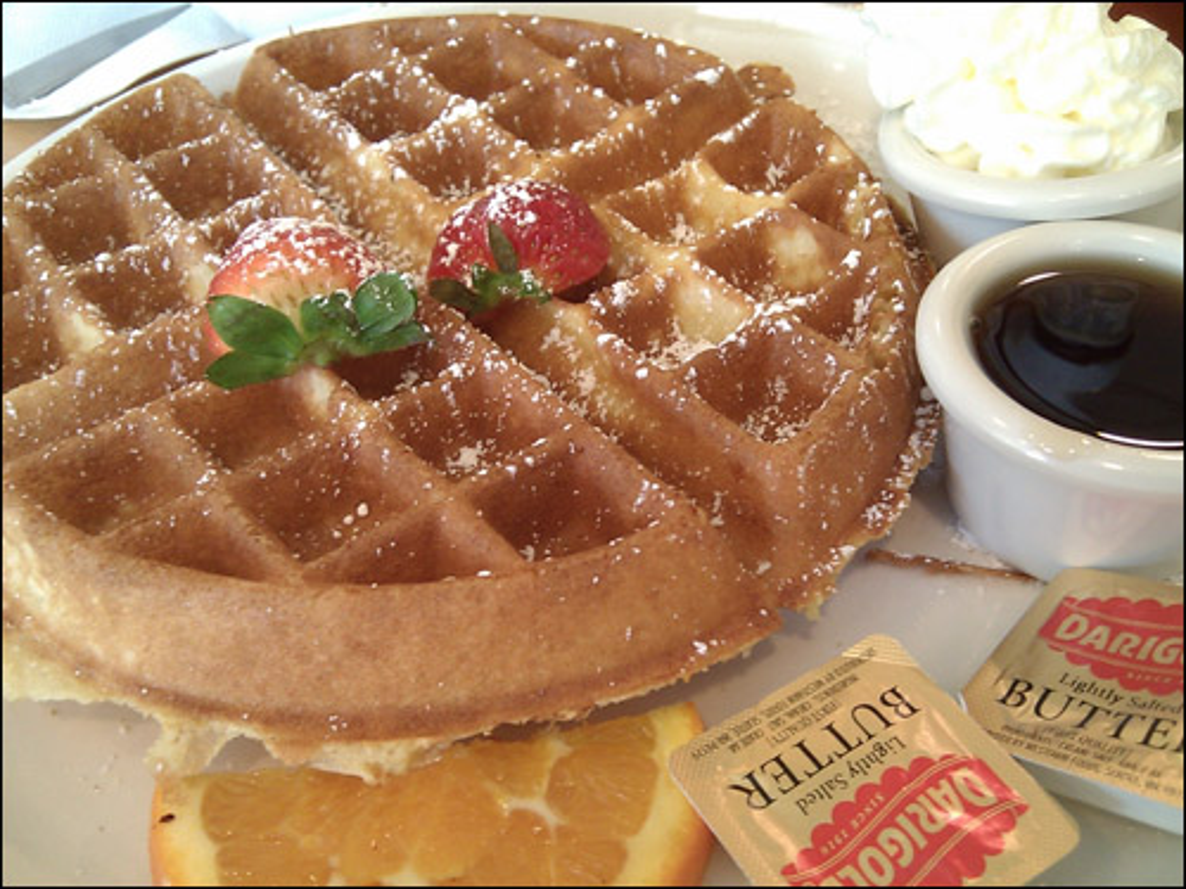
So how far away from us is the sliced strawberry at 302,302 in this picture in cm?
about 27.1 cm

In terms of distance to the camera, which is greater: the strawberry green leaf at 254,328 or the spot at pixel 1130,316?
the strawberry green leaf at 254,328

How much further from the lens than the strawberry stem at 314,330 is the spot at pixel 148,122 in cm?
about 7.7 cm

